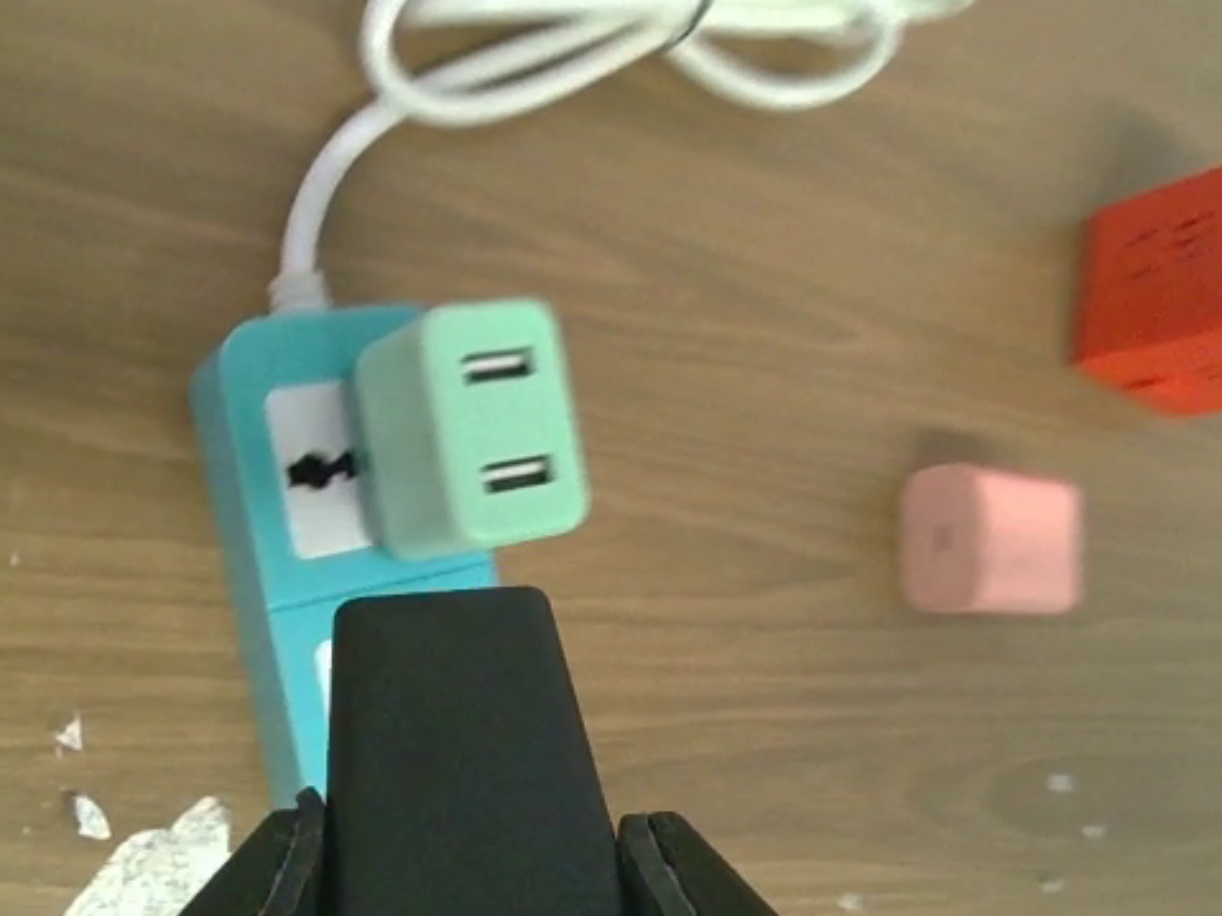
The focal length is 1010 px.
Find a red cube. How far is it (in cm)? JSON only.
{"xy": [1185, 299], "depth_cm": 30.9}
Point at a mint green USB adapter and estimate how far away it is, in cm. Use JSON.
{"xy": [465, 414], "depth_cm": 16.1}
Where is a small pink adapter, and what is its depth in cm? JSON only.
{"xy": [988, 537], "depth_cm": 27.8}
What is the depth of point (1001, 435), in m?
0.324
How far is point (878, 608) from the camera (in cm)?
29.6
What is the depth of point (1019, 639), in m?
0.320
